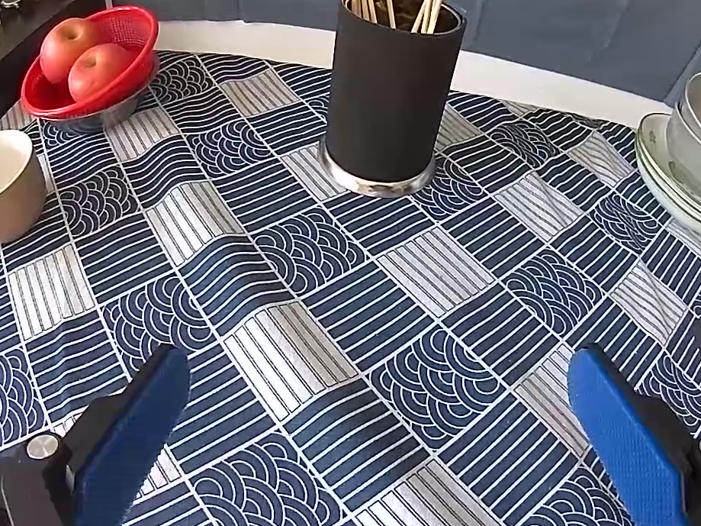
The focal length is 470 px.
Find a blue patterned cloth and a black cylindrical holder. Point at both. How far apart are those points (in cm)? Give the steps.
Blue patterned cloth: at (302, 300), depth ≈ 35.4 cm
Black cylindrical holder: at (391, 94), depth ≈ 37.1 cm
Gap in the image plane ≈ 17.6 cm
Depth gap = 37.1 - 35.4 = 1.7 cm
Distance = √(gap in the image plane² + depth gap²) = √(17.6² + 1.7²) = 17.7 cm
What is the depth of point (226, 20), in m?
0.654
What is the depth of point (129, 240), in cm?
36.6
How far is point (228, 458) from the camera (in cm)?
26.3
